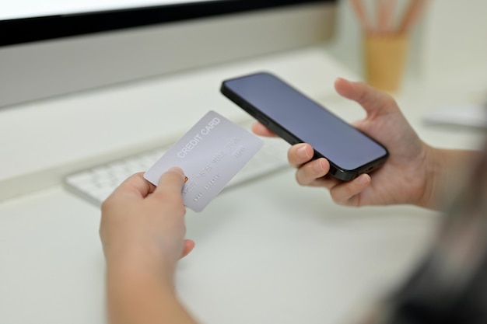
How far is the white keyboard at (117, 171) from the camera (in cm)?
56.0
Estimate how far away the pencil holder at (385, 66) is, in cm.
89.2
